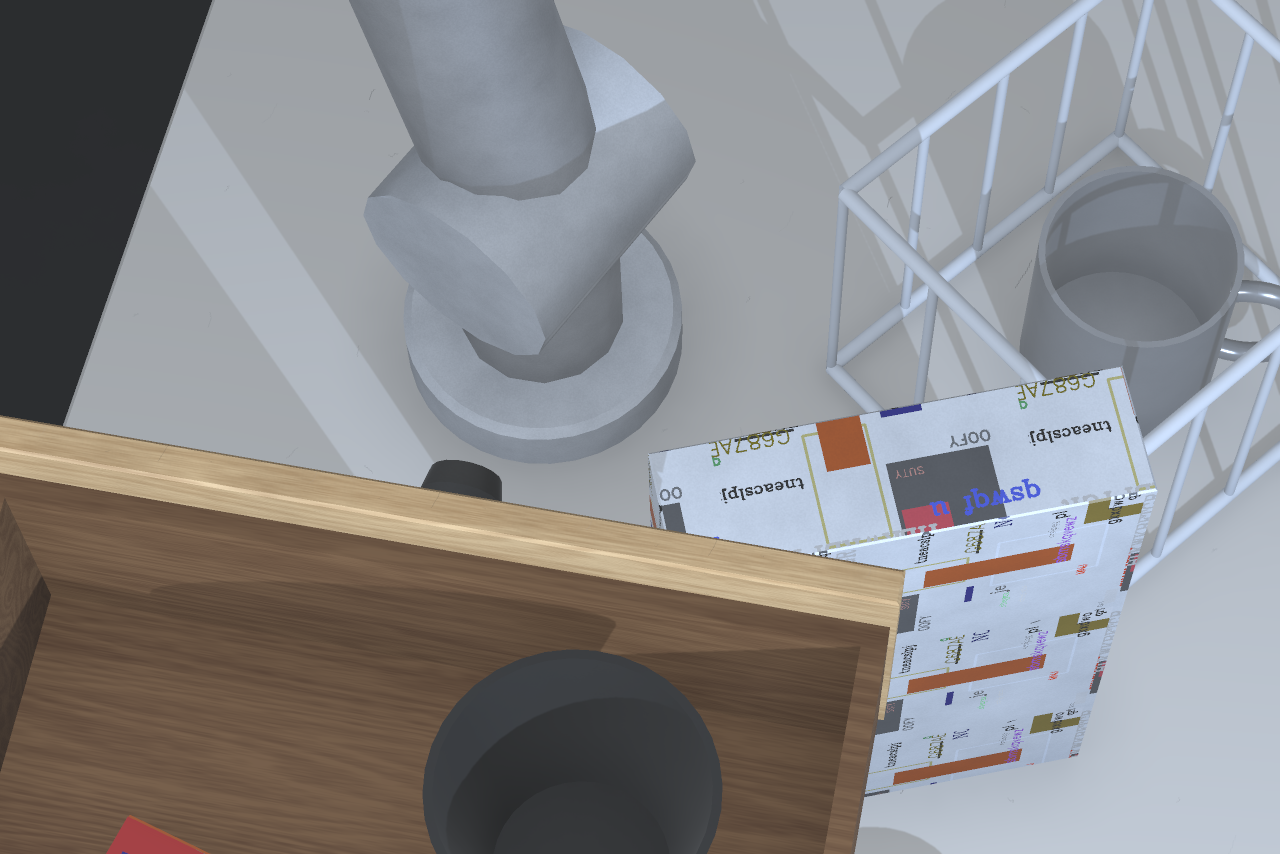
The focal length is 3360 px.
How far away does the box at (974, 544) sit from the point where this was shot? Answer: 124.8 centimetres.
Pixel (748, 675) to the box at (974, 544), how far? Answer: 18.8 centimetres.
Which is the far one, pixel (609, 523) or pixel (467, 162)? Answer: Pixel (467, 162).
